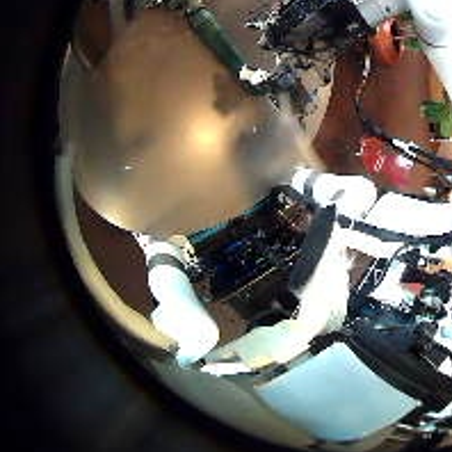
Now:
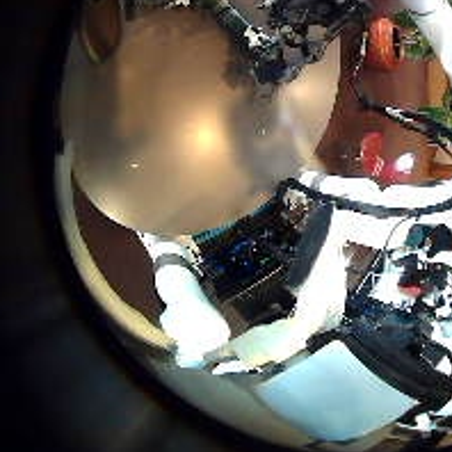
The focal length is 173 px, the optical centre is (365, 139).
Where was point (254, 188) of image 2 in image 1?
[251, 188]
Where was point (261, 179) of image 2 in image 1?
[258, 179]
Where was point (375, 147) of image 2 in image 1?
[375, 146]
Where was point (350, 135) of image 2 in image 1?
[348, 134]
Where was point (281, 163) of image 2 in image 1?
[278, 162]
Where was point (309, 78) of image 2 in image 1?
hidden
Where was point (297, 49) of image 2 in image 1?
moved
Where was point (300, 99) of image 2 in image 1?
hidden
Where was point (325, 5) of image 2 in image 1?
moved
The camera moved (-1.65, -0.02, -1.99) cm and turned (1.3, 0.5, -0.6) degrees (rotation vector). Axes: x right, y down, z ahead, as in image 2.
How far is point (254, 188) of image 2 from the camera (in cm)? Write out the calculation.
Match in image 1: (251, 188)
Lens distortion: too large to triangulate
Estimated depth ≈ 37.5 cm
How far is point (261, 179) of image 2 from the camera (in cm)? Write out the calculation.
Match in image 1: (258, 179)
Lens distortion: too large to triangulate
Estimated depth ≈ 39.3 cm
